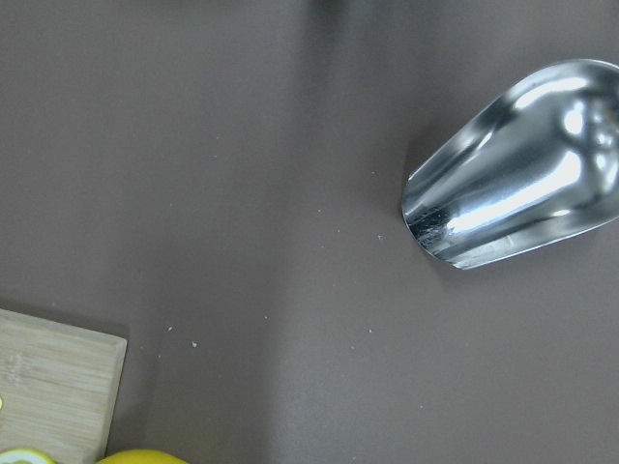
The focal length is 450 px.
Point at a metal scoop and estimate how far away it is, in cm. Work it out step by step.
Position in the image: (522, 185)
Edges: (496, 98), (544, 245)
Apparent span = √((544 - 496)² + (245 - 98)²) = 155 px
Actual span ≈ 9.5 cm
Distance from the camera = focal length · actual span / apparent span = 450 · 9.5 / 155 = 27.6 cm
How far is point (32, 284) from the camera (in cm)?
30.1
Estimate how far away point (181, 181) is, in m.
0.30
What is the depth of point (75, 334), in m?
0.29
